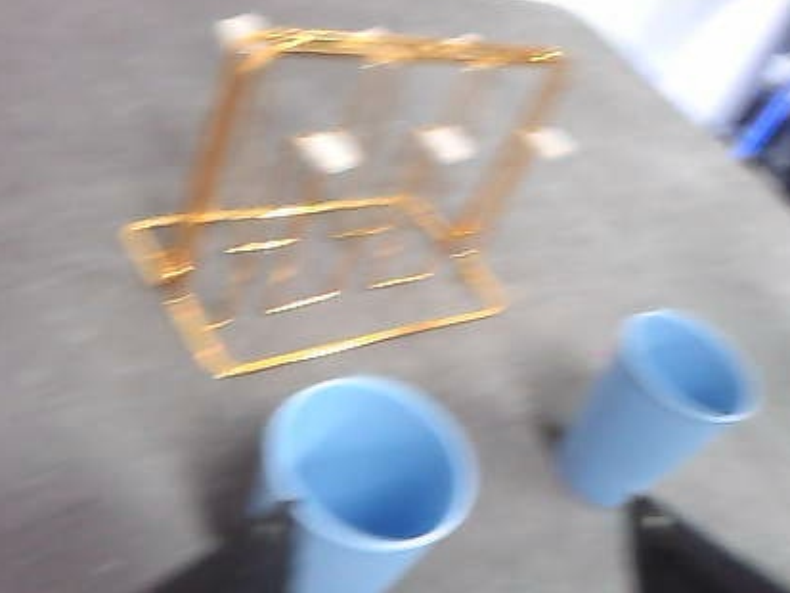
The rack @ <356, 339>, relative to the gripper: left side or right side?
left
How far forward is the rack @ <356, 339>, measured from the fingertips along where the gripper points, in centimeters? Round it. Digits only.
40
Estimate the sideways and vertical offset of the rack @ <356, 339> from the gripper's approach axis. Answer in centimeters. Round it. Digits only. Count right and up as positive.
(-7, -11)
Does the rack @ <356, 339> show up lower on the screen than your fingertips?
no
